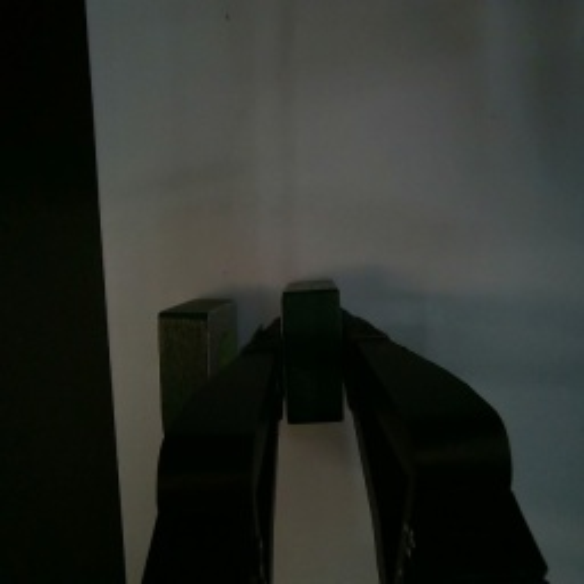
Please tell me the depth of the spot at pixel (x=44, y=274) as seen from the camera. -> Maybe 7 inches.
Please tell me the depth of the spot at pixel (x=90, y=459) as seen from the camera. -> Maybe 7 inches.
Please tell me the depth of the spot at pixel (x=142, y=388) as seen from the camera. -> Maybe 7 inches.
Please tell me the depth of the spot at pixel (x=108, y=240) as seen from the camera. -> Maybe 7 inches.
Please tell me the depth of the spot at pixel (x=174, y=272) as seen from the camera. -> Maybe 7 inches.
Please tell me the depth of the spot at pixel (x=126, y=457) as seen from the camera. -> Maybe 7 inches.
